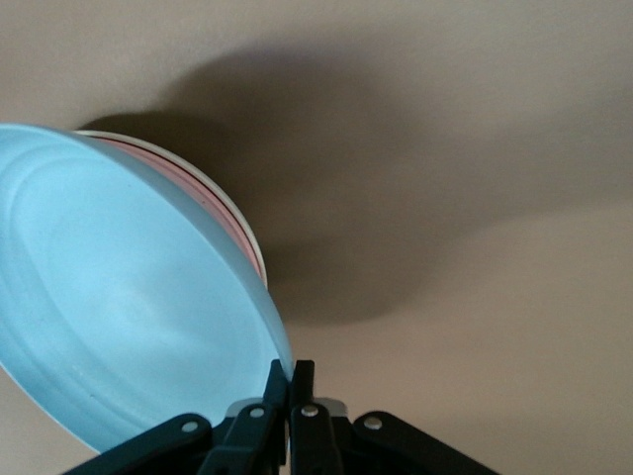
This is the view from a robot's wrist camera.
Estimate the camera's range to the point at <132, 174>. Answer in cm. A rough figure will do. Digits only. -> 14
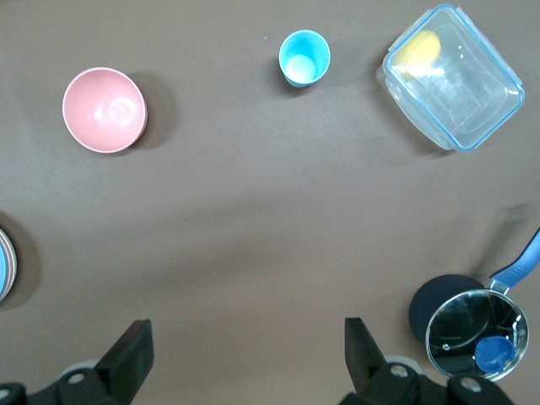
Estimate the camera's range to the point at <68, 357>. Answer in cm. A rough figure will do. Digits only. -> 65
